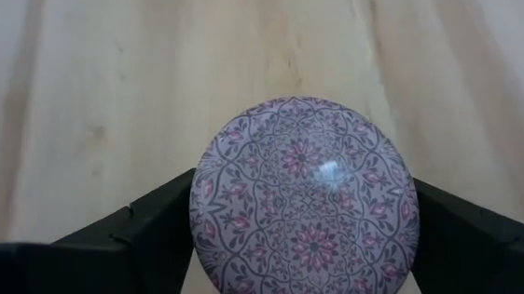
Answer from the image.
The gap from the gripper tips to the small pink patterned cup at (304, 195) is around 0.033 meters.
